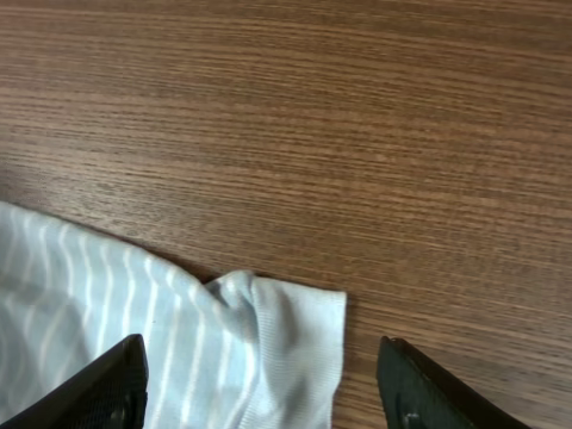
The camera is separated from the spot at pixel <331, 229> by 14.7 cm.
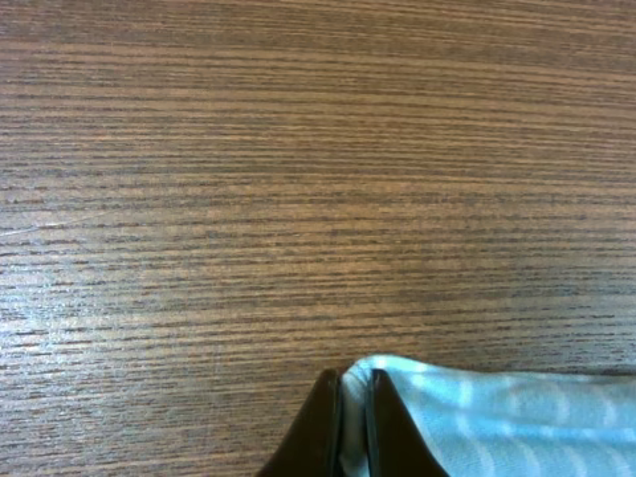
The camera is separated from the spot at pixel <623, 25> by 13.1 cm.
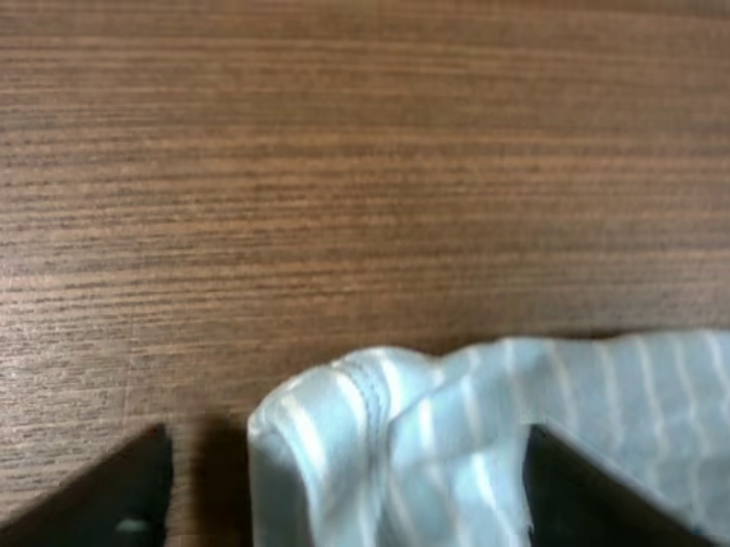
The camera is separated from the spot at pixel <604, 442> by 12.0 cm.
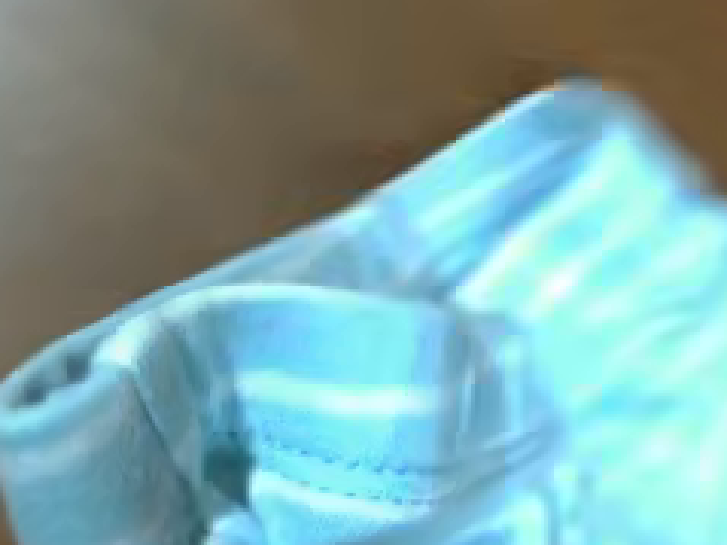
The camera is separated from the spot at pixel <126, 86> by 19.5 cm.
